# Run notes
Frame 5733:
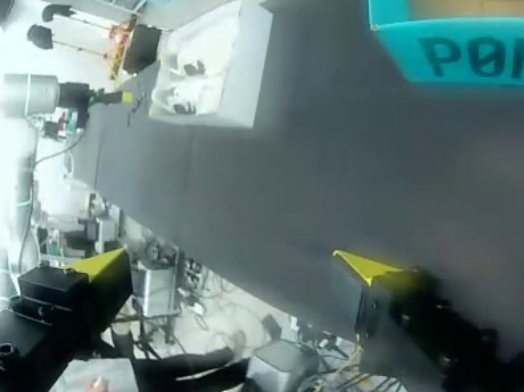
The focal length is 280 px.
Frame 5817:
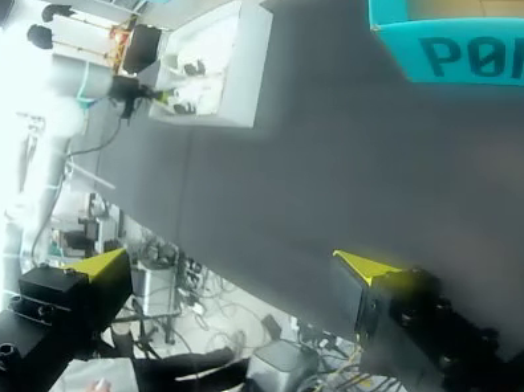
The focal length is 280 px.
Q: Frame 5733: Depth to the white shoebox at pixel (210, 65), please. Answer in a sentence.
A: Its depth is about 65 cm.
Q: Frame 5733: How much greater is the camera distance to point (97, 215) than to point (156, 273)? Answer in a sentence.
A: My estimate is 127 cm.
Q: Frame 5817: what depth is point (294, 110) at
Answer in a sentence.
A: The depth is 52 cm.
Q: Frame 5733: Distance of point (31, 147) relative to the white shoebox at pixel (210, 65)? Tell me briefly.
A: About 51 cm apart.
